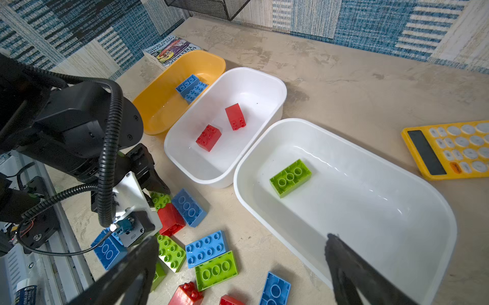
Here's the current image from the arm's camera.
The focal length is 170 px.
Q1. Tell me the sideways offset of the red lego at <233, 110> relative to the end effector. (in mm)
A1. 14 to the left

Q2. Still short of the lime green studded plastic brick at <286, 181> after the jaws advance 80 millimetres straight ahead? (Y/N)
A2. Y

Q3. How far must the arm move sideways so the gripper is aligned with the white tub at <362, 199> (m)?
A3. 0.190 to the right

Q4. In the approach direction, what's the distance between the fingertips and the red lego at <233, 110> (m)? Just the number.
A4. 0.308

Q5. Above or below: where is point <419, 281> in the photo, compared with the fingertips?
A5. below

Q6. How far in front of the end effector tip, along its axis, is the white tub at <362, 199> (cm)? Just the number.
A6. 14.3

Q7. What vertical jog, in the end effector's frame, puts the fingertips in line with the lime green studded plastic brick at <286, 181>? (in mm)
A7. 86 down

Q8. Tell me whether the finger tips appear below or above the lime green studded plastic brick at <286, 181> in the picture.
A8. below

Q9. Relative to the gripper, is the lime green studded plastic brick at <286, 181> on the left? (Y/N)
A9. N

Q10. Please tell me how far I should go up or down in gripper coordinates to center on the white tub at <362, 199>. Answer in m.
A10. 0.098 down

